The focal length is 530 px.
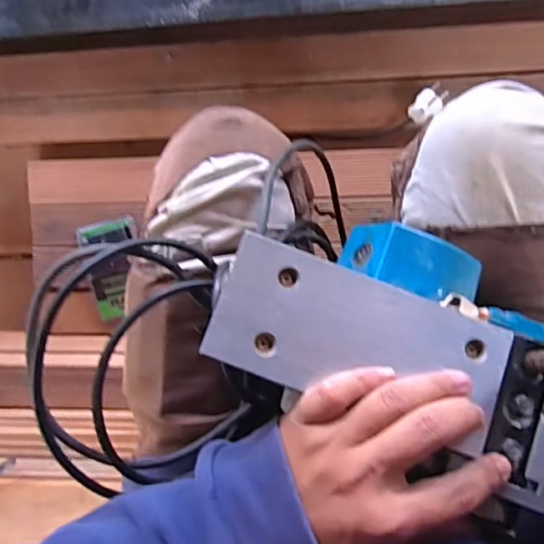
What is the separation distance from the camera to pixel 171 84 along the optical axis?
32.95 inches

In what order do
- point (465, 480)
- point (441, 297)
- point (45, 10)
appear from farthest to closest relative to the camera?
point (45, 10), point (441, 297), point (465, 480)

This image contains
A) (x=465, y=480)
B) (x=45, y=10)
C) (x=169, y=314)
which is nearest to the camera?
(x=465, y=480)

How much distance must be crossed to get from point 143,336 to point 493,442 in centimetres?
23.8

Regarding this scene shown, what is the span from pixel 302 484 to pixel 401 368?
8.6cm

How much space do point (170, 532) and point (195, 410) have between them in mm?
114

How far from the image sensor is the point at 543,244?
37.8 centimetres

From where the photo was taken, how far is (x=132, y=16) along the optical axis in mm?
761

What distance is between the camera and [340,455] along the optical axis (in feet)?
0.894

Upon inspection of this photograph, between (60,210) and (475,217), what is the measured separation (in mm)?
699

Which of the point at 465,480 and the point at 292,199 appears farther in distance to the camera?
the point at 292,199

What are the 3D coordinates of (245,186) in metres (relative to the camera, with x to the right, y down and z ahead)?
(-0.020, -0.061, 0.380)

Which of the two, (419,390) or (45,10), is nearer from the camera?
(419,390)

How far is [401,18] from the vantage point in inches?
30.79

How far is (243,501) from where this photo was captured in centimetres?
28.6

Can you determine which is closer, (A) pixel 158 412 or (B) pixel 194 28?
(A) pixel 158 412

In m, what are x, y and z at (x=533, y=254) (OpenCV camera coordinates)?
(0.177, -0.012, 0.378)

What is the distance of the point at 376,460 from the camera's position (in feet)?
0.875

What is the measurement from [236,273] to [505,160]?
0.214 metres

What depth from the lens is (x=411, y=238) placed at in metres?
0.331

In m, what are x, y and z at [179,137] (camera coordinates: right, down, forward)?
(-0.074, -0.106, 0.411)

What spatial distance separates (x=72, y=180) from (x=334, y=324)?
0.693 meters

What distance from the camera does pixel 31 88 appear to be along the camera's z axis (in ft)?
2.717
